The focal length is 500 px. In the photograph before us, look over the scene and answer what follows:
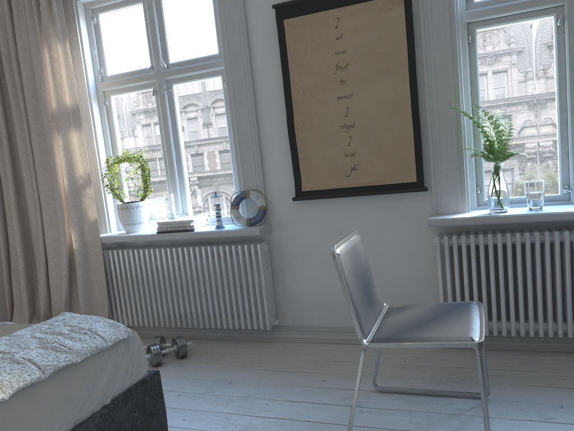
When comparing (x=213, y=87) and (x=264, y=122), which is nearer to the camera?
(x=264, y=122)

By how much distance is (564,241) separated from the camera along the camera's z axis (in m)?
2.45

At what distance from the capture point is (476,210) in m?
2.72

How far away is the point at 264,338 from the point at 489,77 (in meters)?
2.03

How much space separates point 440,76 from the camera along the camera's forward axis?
2621mm

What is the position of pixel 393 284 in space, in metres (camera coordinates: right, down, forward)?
(0.62, 0.35, 2.90)

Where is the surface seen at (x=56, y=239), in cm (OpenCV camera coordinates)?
(-158, 11, 342)

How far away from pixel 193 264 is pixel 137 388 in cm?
130

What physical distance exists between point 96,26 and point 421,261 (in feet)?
8.88

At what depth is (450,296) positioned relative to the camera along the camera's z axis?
266 centimetres

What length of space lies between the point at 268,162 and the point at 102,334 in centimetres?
155

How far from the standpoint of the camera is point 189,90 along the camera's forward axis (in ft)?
10.9

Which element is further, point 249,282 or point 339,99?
point 249,282

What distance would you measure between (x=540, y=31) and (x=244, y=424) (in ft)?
7.94

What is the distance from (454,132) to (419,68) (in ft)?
1.30

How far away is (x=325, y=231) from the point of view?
2999 millimetres

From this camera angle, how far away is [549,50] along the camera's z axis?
2552 mm

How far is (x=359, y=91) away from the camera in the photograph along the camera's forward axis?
9.06 ft

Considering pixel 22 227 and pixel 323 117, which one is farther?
pixel 22 227

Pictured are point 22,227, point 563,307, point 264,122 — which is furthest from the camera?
point 22,227

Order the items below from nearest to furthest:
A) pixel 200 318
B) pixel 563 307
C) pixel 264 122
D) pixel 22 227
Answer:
1. pixel 563 307
2. pixel 264 122
3. pixel 200 318
4. pixel 22 227

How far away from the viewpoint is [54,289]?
3458 millimetres

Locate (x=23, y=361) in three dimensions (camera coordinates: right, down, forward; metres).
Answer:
(-0.84, 0.44, 1.59)
